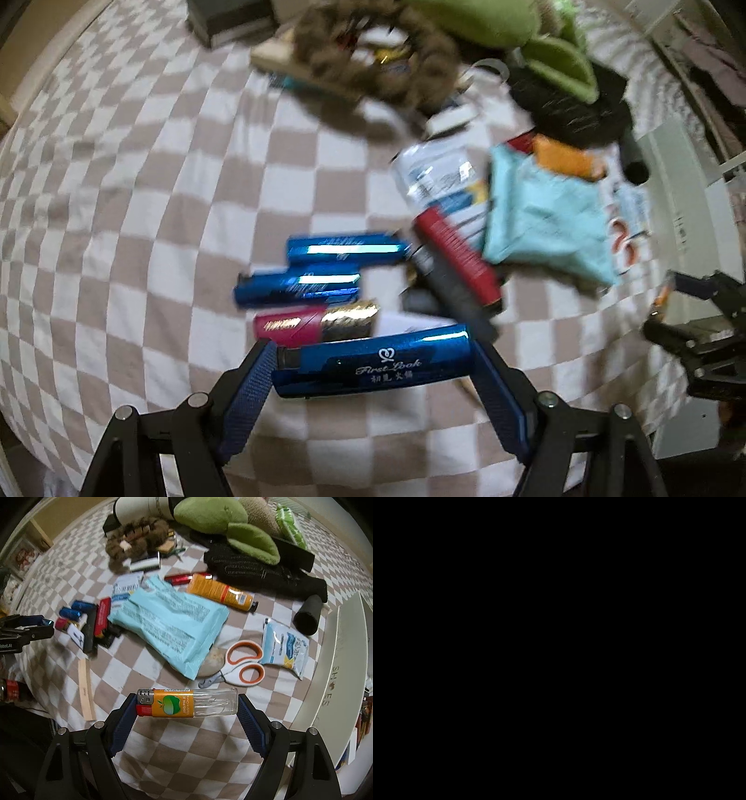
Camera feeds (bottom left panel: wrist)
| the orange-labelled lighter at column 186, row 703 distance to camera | 10.3 cm |
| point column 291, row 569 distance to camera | 18.1 cm |
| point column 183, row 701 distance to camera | 10.3 cm |
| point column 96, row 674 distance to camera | 21.1 cm |
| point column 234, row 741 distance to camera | 18.0 cm |
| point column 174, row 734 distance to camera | 18.6 cm |
